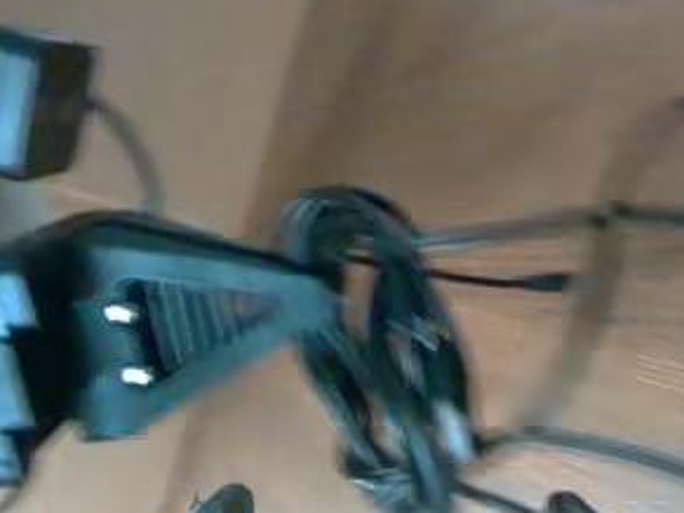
Operator: I'm trying to tell which is farther from the camera, the spot at (x=71, y=187) or the spot at (x=447, y=50).
Robot: the spot at (x=71, y=187)
Operator: I'm trying to tell which is farther from the camera, the spot at (x=116, y=318) or the spot at (x=99, y=460).
Robot: the spot at (x=99, y=460)
Operator: I'm trying to tell which is farther from the camera, the spot at (x=600, y=401) or the spot at (x=471, y=92).
Robot: the spot at (x=471, y=92)
Operator: Tell me the distance from the viewpoint to the spot at (x=116, y=349). I need it in cm.
Robot: ~24.3 cm
Operator: Please give distance of the spot at (x=447, y=50) from the spot at (x=471, y=92). I need it in cm.
Robot: ~6.8 cm
Operator: The spot at (x=116, y=318) from the spot at (x=116, y=349), distance, in cm?
Robot: ~1.0 cm
